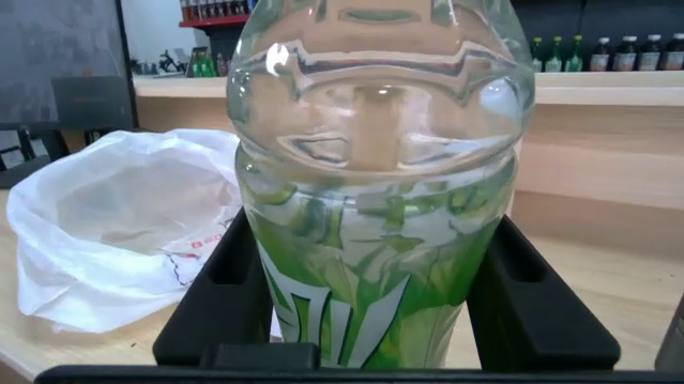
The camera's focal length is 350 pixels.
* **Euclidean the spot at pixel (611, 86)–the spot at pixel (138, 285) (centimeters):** 55.2
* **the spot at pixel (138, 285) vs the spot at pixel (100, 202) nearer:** spot at pixel (138, 285)
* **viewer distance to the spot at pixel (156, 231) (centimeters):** 51.4
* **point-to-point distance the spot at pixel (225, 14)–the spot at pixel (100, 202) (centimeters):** 200.5
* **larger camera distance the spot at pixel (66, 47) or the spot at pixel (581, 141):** spot at pixel (66, 47)
